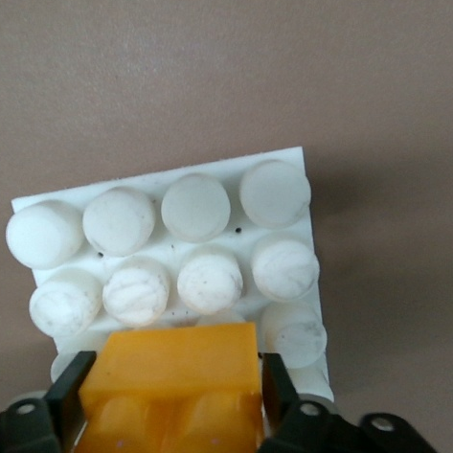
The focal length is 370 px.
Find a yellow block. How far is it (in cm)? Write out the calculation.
Pixel: (172, 377)
Endpoints: (80, 387), (261, 387)
Apparent size = 261 - 80 = 181 px
Physical size ~ 6.0 cm
Distance = focal length * physical size / apparent size = 370 * 6.0 / 181 = 12.3 cm
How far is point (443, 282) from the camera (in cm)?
17.5
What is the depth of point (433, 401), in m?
0.191
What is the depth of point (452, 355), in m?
0.185
